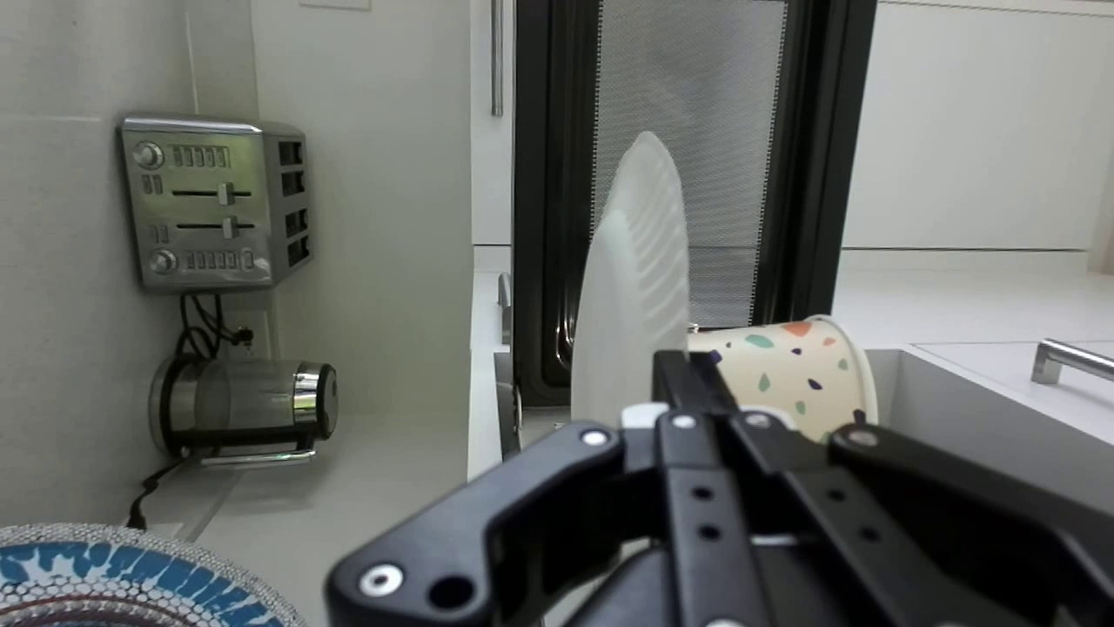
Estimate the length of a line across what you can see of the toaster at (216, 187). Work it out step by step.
Physical size ≈ 24.3 cm
Edges: (212, 117), (222, 290)
Apparent size = √((222 - 212)² + (290 - 117)²) = 173 px
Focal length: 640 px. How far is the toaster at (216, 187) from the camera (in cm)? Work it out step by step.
Distance from the camera = focal length × physical size / apparent size = 640 × 24.3 / 173 = 89.9 cm
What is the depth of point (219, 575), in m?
0.693
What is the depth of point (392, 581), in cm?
8.5
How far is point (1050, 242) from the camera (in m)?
1.075
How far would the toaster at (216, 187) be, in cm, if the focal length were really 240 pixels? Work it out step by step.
Distance from the camera = focal length × physical size / apparent size = 240 × 24.3 / 173 = 33.7 cm
